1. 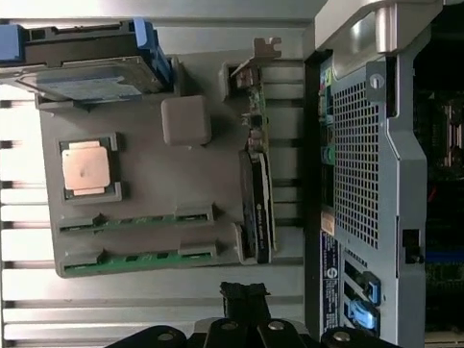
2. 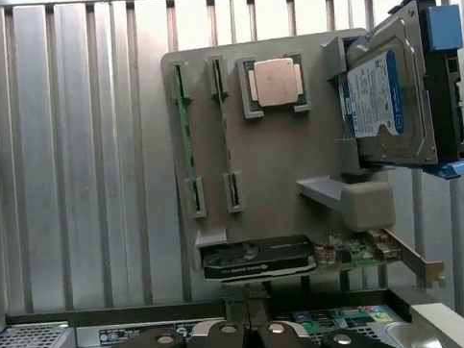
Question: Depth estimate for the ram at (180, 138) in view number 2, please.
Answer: 368 millimeters

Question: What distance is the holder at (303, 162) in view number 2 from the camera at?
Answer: 374 millimeters

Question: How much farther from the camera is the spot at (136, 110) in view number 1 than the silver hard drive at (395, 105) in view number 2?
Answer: 99 millimeters

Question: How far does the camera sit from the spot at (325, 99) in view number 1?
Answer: 343 millimeters

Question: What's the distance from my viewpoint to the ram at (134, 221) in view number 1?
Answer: 358 millimeters

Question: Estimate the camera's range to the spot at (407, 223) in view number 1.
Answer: 216 millimeters

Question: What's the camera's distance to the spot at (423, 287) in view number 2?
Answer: 398 millimeters

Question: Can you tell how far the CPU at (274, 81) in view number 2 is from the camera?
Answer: 353 millimeters

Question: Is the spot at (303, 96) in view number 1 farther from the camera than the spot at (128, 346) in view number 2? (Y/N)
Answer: Y

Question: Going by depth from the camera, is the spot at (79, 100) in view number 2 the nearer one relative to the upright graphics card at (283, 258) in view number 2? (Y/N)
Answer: N

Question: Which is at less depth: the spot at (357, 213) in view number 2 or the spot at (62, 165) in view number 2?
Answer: the spot at (357, 213) in view number 2

